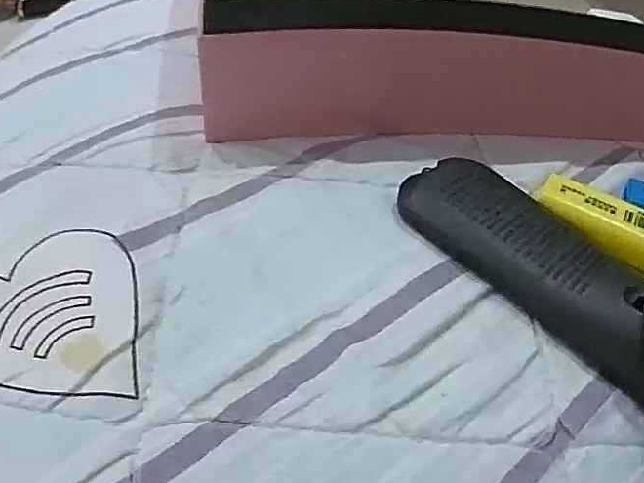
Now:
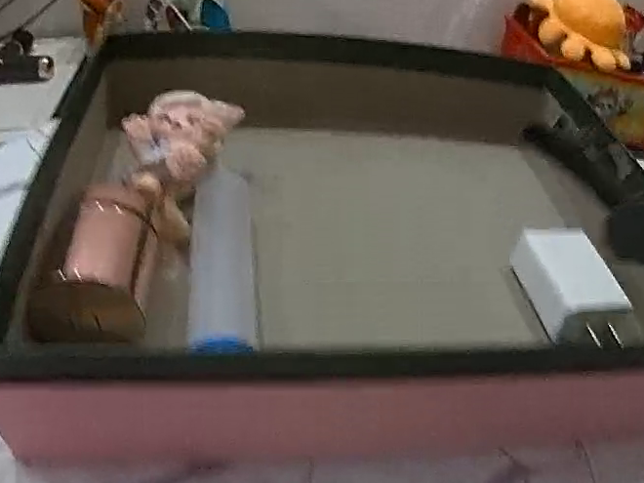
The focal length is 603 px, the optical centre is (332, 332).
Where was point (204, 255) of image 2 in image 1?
hidden
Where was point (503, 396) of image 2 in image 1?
[615, 69]
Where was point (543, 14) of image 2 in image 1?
out of view
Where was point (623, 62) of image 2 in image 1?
out of view
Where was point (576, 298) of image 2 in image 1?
hidden
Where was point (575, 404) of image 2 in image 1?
out of view
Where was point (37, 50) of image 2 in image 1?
out of view
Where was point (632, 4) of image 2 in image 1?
out of view
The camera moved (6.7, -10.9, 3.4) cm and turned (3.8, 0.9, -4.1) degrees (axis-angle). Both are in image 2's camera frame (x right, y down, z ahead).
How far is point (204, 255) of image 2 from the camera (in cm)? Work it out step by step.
Same point in image 1: hidden, so can't triangulate
Depth by eye ≈ 23.5 cm
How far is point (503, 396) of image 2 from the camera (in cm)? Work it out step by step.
Same point in image 1: (615, 69)
Lens distortion: too large to triangulate
Depth by eye ≈ 19.2 cm
